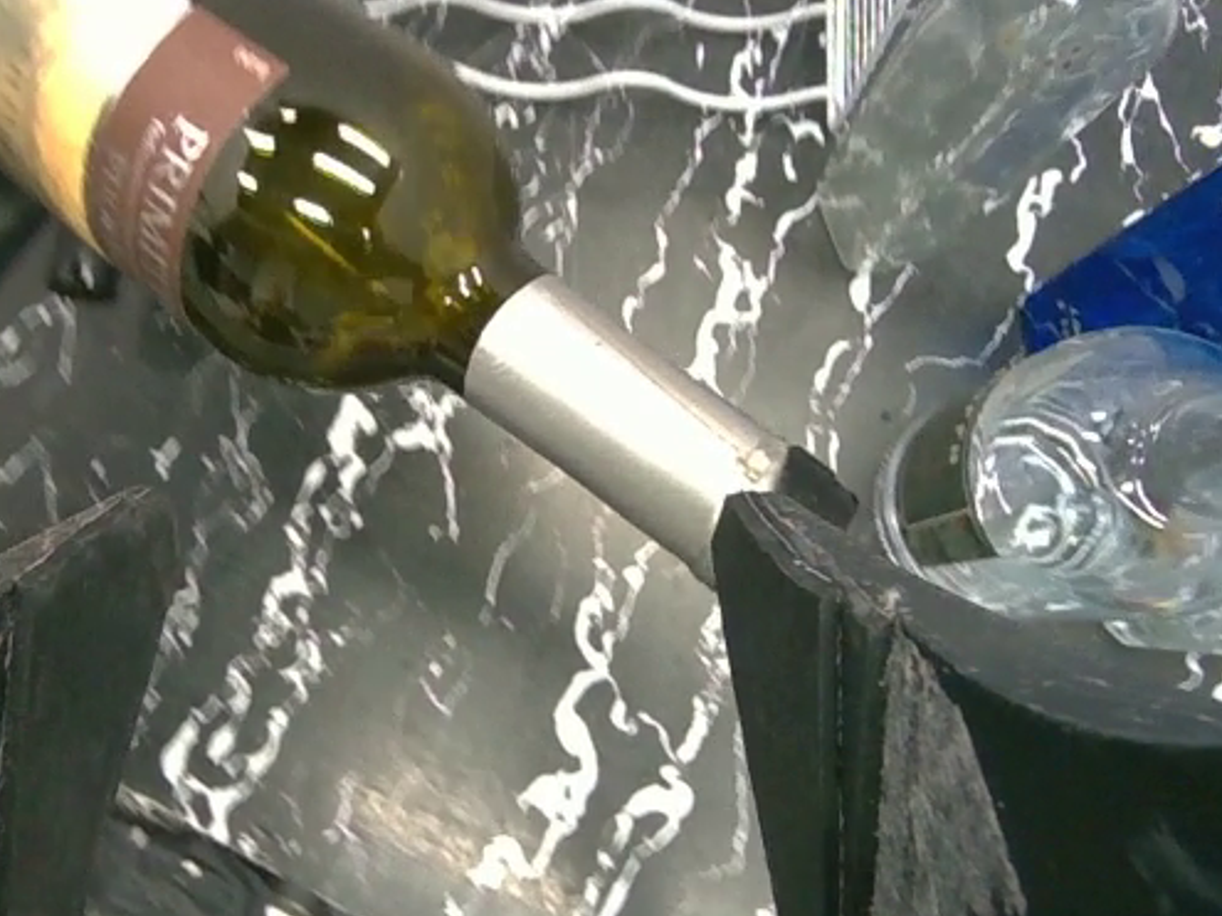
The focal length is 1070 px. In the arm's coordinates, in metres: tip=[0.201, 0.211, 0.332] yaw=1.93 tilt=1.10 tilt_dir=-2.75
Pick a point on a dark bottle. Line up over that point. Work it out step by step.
Dark bottle: at (257, 146)
Going straight down, the gripper lands at: (532, 593)
Gap right in the picture ~ -0.037 m
Gap up in the picture ~ 0.068 m
Picture right, in the arm's axes = (cos(yaw), sin(yaw)) = (cos(1.93), sin(1.93)) = (-0.352, 0.936)
Picture up, in the arm's axes = (-sin(yaw), cos(yaw)) = (-0.936, -0.352)
Move = gap right * picture right + gap up * picture up = -0.037 * (-0.352, 0.936) + 0.068 * (-0.936, -0.352) = (-0.051, -0.059) m
Goal = tip + move = (0.201, 0.211) + (-0.051, -0.059) = (0.150, 0.152) m
Length of the move = sqrt((-0.051)**2 + (-0.059)**2) = 0.078 m
Lined up to begin with (within 0.02 m)? 0.078 >= 0.02, so no
